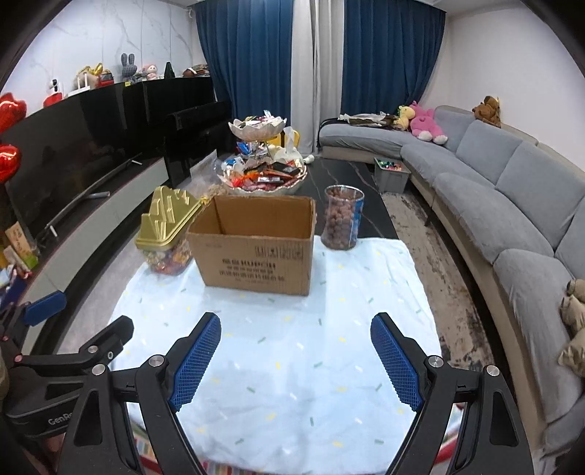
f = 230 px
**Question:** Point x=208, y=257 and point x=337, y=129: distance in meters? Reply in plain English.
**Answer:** Going straight from point x=208, y=257 to point x=337, y=129 covers 1.868 meters.

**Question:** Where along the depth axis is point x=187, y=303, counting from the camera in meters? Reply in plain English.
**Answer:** From the lens, point x=187, y=303 is about 0.439 meters away.

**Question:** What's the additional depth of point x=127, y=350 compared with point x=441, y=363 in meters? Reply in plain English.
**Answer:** Subtracting the depth of point x=441, y=363 from that of point x=127, y=350 gives 0.261 meters.

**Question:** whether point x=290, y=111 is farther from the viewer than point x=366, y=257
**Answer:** Yes.

